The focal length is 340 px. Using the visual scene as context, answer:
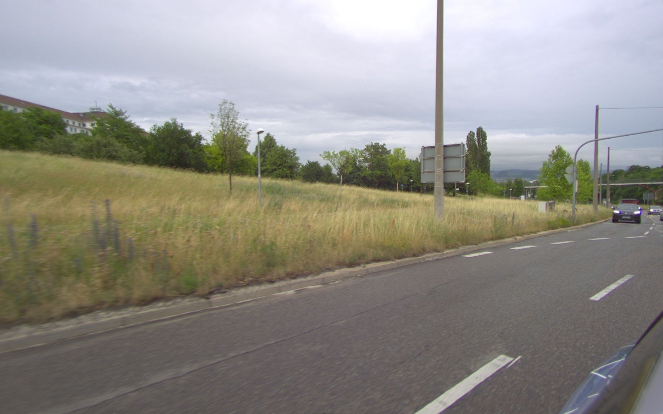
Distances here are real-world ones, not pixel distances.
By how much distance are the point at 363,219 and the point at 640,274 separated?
7088 mm

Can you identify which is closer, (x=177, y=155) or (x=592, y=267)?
(x=592, y=267)

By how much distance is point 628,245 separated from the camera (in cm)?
1206

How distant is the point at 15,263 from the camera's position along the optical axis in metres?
4.56

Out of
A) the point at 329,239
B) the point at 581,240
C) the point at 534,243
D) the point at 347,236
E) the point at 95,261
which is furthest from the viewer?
the point at 581,240

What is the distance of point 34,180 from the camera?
15.7 m

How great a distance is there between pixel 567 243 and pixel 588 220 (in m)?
17.9

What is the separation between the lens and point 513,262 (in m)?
8.70

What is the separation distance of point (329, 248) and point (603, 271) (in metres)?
6.00

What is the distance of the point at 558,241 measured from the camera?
1358 centimetres

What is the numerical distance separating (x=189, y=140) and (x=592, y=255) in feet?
179

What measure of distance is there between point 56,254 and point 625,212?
38.2 meters

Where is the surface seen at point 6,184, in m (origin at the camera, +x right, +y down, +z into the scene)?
(-13.08, -0.75, 13.99)

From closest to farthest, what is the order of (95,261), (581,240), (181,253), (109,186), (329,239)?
(95,261) → (181,253) → (329,239) → (581,240) → (109,186)

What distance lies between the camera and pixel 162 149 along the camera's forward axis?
52388mm

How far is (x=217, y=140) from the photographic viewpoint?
19909mm

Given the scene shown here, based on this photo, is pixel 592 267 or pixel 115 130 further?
pixel 115 130

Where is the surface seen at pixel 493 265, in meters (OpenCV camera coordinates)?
(4.00, 1.43, 8.21)

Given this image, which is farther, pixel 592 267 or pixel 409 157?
pixel 409 157

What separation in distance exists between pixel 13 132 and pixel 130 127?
43.9ft

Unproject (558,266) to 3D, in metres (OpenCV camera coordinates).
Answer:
(5.43, 1.43, 8.04)

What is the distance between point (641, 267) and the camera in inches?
313

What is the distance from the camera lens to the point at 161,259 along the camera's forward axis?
5.31m
